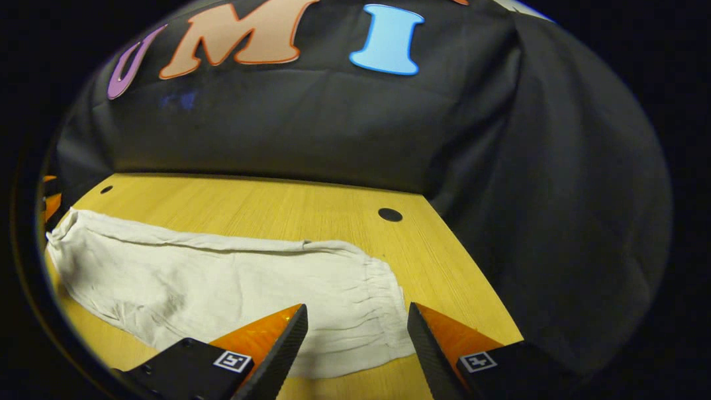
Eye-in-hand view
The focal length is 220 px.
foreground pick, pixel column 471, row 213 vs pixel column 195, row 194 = pixel column 195, row 194
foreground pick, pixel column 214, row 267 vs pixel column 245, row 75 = pixel column 214, row 267
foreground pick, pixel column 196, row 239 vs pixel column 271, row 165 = pixel column 196, row 239
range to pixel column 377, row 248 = 32 cm
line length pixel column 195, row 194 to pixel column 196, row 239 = 21 cm
